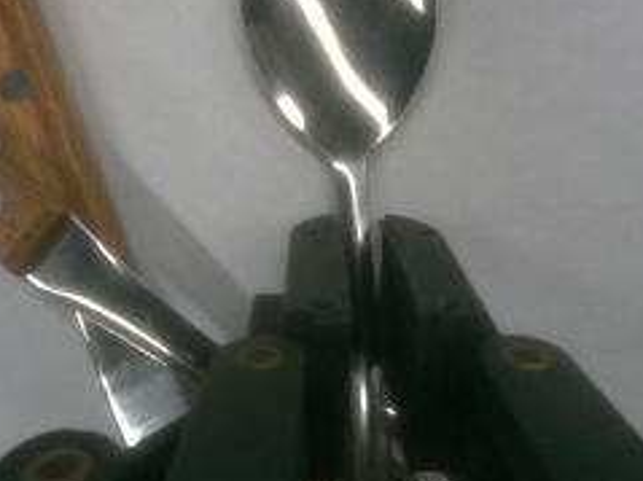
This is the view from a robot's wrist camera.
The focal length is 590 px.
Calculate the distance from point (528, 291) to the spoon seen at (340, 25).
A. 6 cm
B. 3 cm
A.

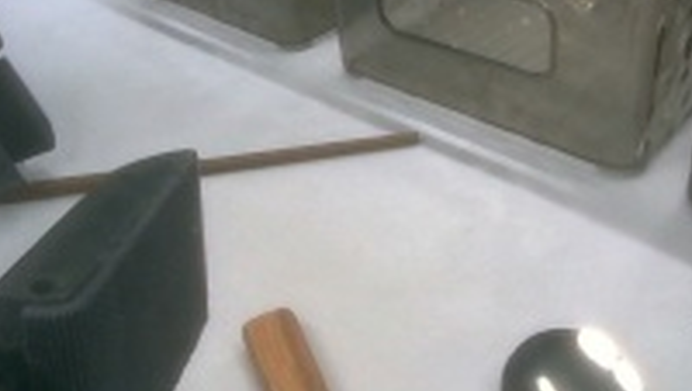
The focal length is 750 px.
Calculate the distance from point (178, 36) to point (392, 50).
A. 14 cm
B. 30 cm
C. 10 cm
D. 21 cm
A.

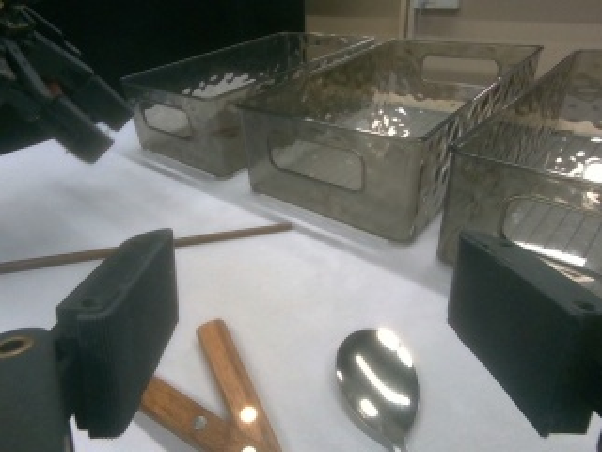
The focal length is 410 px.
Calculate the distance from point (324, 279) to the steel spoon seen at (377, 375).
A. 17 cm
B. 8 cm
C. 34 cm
B.

